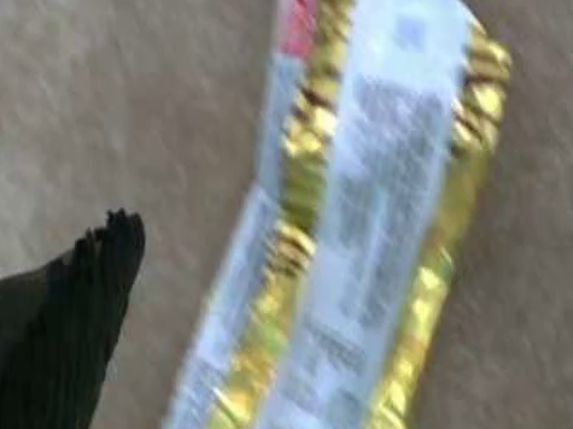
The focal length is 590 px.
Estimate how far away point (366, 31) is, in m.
0.18
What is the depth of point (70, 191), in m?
0.21
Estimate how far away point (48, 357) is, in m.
0.09
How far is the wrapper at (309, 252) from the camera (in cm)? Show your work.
Actual size ≈ 7.4 cm
Edge pixels: (233, 235), (450, 286)
Size in pixels = sqrt((450 - 233)^2 + (286 - 235)^2) = 223 px
Distance = focal length * actual size / size in pixels = 590 * 7.4 / 223 = 19.6 cm
